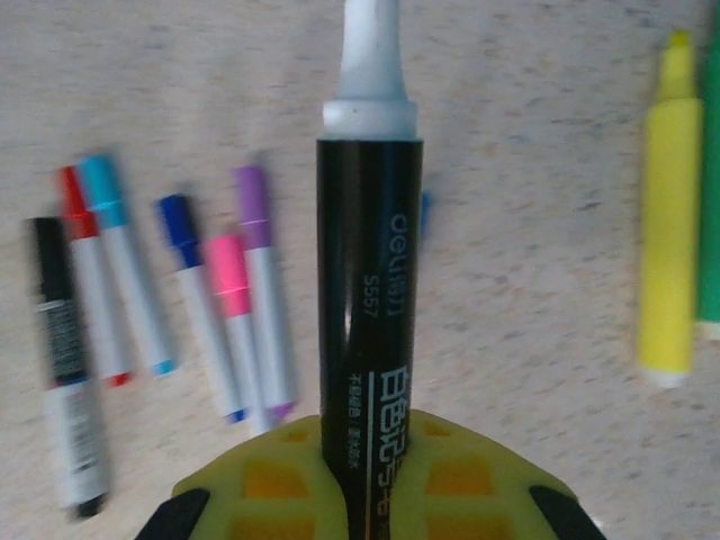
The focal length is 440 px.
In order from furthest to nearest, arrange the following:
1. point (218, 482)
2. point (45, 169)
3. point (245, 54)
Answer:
point (45, 169), point (245, 54), point (218, 482)

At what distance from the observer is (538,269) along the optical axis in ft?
0.560

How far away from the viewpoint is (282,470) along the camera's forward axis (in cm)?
6.9

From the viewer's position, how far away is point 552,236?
169 millimetres

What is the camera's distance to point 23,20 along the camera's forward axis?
224mm

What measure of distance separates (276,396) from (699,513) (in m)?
0.165

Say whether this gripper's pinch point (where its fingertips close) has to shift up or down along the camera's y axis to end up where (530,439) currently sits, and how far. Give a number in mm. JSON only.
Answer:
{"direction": "down", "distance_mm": 30}

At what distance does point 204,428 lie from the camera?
8.04 inches

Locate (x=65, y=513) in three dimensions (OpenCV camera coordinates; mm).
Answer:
(-151, 122, 223)

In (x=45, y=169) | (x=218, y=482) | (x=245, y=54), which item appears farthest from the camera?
(x=45, y=169)

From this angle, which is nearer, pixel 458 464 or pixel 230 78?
pixel 458 464

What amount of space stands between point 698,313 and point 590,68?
0.319 feet

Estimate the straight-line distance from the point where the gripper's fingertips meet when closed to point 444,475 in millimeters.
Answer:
28

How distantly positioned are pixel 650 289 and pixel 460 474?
124 millimetres

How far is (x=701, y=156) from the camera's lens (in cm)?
14.9

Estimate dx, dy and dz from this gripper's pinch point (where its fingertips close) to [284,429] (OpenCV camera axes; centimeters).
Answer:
(-1.6, -0.6, -1.1)

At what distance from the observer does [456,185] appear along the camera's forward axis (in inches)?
6.97

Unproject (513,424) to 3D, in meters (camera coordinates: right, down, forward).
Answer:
(0.060, 0.059, 0.173)

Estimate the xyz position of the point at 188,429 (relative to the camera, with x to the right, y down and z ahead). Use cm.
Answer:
(-8.2, 7.3, 20.6)

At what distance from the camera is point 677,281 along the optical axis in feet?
0.483

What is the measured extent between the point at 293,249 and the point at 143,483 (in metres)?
0.137

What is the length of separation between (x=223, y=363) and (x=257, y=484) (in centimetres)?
13.7

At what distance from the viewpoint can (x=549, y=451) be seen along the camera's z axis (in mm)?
170

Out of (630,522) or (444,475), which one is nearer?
(444,475)

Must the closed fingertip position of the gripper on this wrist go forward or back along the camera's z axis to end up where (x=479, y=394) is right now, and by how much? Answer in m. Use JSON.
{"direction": "forward", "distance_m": 0.083}

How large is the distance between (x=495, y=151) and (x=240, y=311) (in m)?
0.125

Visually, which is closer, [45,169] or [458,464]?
[458,464]
